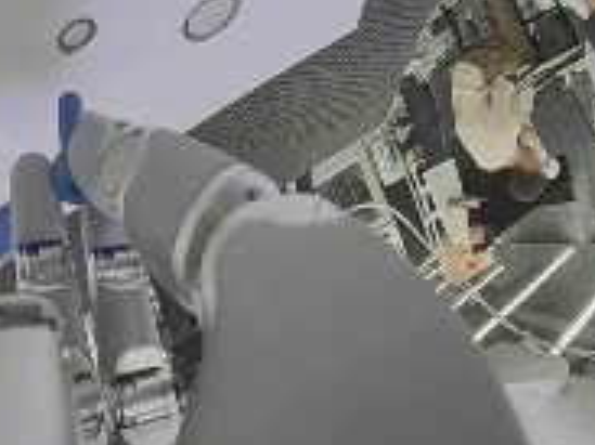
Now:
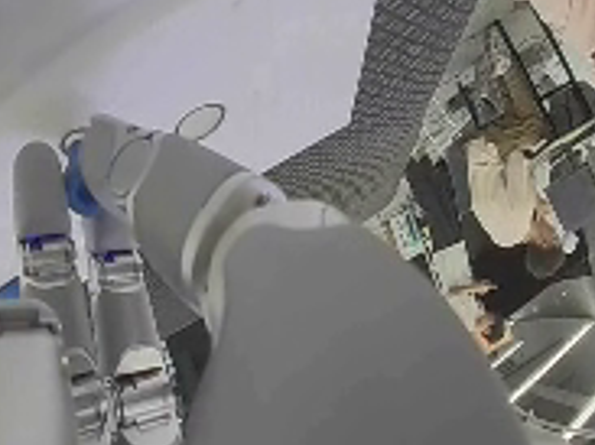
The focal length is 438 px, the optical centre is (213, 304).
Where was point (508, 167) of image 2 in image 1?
[493, 91]
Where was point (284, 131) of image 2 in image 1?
[294, 33]
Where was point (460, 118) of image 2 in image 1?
[443, 40]
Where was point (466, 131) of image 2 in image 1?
[450, 54]
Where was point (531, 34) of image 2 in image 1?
out of view
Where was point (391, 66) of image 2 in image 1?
out of view
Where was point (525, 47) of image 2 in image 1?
out of view
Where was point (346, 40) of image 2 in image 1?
out of view
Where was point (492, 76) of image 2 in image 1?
out of view
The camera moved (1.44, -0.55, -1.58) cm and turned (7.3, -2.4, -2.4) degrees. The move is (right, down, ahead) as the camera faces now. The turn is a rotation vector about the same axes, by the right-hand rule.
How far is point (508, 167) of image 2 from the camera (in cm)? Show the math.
Match in image 1: (493, 91)
Lens distortion: too large to triangulate
Estimated depth: about 171.6 cm
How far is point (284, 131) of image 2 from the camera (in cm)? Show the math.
Match in image 1: (294, 33)
Lens distortion: too large to triangulate
Estimated depth: about 22.1 cm
